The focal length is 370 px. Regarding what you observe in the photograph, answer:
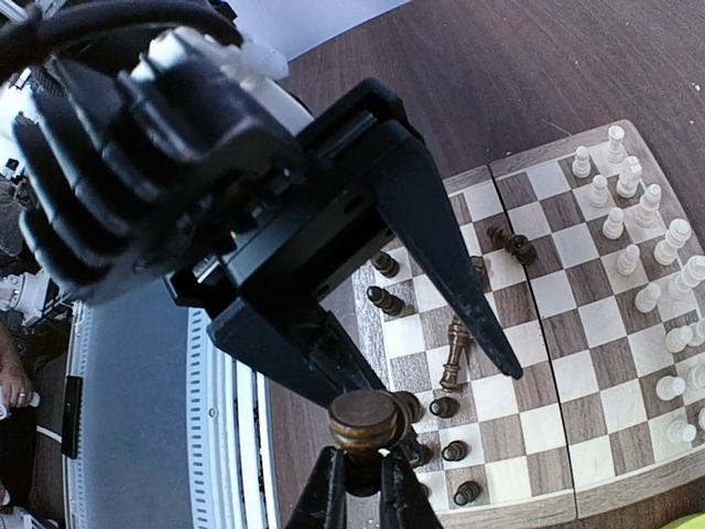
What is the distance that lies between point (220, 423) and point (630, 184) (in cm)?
44.5

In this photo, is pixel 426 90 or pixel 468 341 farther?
pixel 426 90

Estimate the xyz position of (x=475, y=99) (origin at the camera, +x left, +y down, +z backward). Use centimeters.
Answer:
(-12.8, -17.7, -37.0)

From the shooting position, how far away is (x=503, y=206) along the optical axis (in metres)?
0.288

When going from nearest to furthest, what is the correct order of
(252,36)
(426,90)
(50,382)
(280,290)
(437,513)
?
1. (280,290)
2. (437,513)
3. (426,90)
4. (252,36)
5. (50,382)

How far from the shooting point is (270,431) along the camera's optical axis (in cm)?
34.1

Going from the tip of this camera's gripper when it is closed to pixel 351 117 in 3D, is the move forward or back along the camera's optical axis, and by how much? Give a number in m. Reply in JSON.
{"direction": "forward", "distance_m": 0.018}

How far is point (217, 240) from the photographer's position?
11.2 centimetres

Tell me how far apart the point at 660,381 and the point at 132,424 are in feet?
1.978

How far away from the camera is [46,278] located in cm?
78.6

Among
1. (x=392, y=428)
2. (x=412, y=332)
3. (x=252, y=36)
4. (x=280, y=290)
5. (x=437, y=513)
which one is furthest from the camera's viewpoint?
(x=252, y=36)

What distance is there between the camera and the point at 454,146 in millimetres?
361

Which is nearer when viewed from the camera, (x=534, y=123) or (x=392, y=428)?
(x=392, y=428)

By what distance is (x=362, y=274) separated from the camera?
326mm

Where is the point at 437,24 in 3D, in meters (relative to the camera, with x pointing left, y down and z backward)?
(-0.113, -0.335, -0.449)

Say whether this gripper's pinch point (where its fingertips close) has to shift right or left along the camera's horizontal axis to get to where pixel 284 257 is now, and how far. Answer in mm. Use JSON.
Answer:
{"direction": "left", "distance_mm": 24}

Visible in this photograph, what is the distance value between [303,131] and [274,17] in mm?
611

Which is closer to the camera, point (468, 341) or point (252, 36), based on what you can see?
point (468, 341)

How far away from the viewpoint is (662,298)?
20.3cm

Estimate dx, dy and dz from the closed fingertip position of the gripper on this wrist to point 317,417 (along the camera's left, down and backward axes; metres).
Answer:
(0.039, 0.088, -0.230)

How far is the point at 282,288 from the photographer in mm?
129

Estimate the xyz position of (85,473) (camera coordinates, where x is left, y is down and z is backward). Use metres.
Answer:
(0.482, 0.373, -0.465)

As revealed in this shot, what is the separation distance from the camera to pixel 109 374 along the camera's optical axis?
1.664ft

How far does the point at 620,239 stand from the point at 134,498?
63.7 cm

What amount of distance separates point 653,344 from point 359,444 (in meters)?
0.236

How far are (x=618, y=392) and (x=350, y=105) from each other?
239 mm

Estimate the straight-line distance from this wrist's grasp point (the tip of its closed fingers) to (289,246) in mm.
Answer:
65
